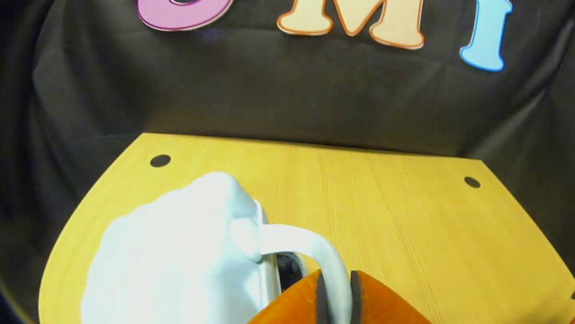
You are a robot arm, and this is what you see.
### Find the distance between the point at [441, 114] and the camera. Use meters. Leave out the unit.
0.60

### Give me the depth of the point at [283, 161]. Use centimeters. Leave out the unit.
61

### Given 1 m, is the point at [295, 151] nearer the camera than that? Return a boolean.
true

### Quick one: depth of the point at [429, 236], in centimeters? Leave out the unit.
42

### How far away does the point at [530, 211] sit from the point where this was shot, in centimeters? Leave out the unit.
64

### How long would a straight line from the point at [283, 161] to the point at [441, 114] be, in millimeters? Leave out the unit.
454

